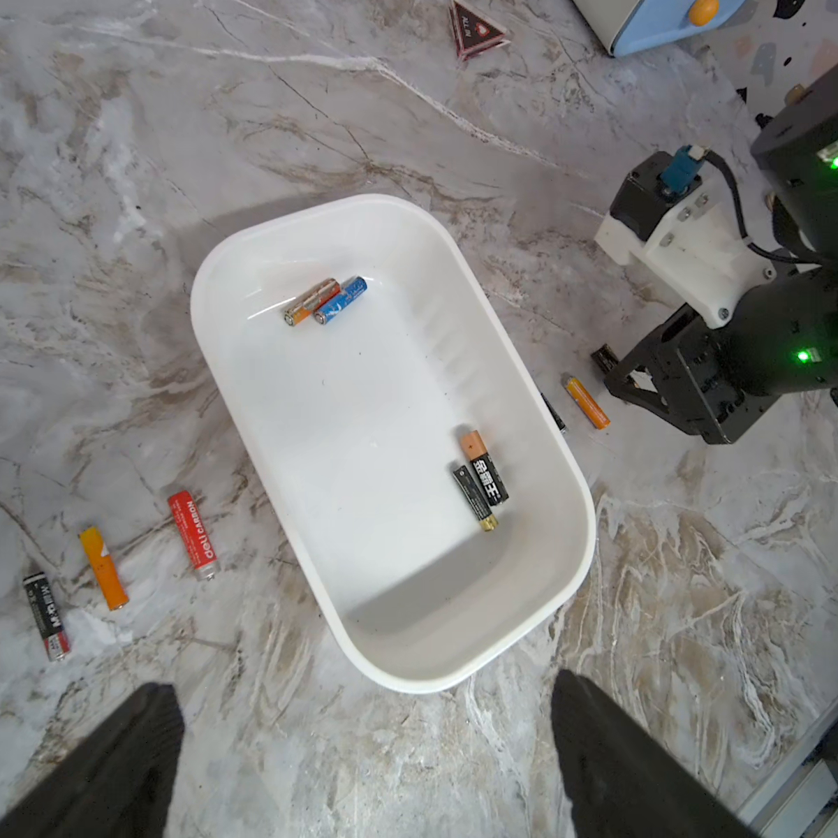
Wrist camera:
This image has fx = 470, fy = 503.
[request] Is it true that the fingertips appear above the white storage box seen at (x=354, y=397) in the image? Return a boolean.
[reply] false
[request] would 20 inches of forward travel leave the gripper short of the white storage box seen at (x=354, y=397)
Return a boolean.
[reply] false
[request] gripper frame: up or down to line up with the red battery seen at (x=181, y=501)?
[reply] down
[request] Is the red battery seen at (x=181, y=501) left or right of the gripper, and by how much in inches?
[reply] left 4.1 inches
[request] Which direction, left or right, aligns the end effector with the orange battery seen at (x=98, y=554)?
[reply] left
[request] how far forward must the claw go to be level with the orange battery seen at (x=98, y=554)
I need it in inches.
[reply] 5.3 inches
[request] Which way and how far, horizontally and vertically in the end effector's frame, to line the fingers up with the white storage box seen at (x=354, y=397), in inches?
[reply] left 0.3 inches; down 1.3 inches
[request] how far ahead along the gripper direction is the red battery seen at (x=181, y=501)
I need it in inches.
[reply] 6.2 inches
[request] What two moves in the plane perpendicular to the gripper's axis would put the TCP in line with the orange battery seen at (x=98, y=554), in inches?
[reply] left 5.6 inches; down 3.0 inches
